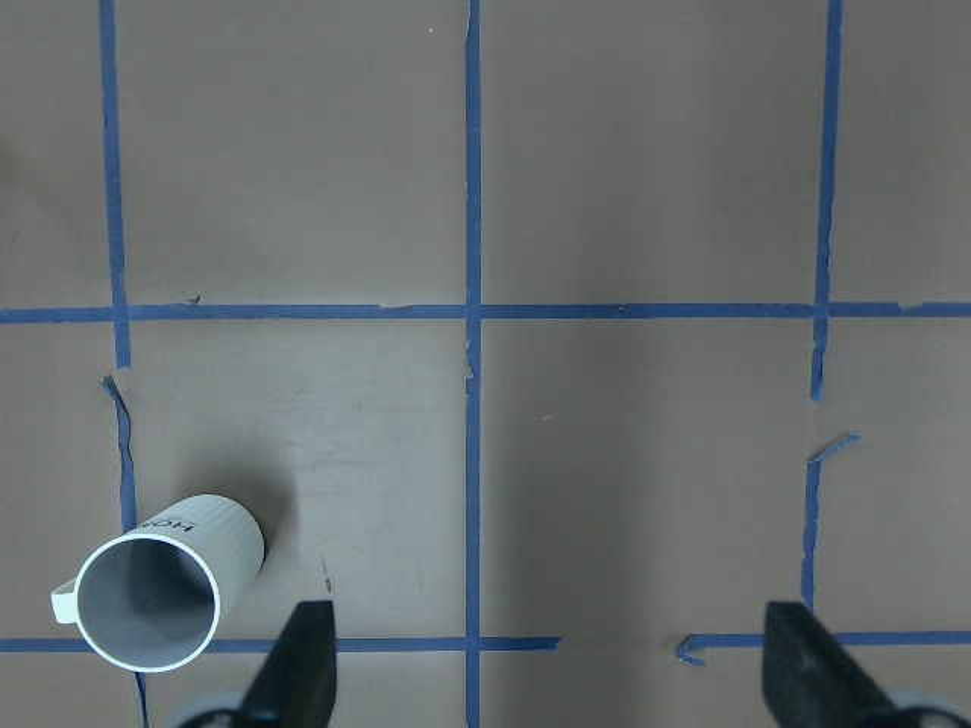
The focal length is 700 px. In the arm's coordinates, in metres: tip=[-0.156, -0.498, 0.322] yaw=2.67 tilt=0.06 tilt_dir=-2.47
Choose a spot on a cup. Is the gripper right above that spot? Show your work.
Cup: pixel (146, 599)
Going straight down, the gripper lands at: (499, 423)
Gap right in the image ≈ -0.230 m
Gap up in the image ≈ -0.102 m
Image right, in the arm's axes = (cos(yaw), sin(yaw)) = (cos(2.67), sin(2.67)) = (-0.891, 0.454)
Image up, in the arm's axes = (-sin(yaw), cos(yaw)) = (-0.454, -0.891)
Move = gap right * image right + gap up * image up = -0.230 * (-0.891, 0.454) + (-0.102) * (-0.454, -0.891) = (0.251, -0.014) m
Target = tip + move = (-0.156, -0.498) + (0.251, -0.014) = (0.095, -0.512) m
Distance to move = sqrt(0.251^2 + (-0.014)^2) = 0.251 m
Lined up (within 0.02 m)? 0.251 >= 0.02, so no
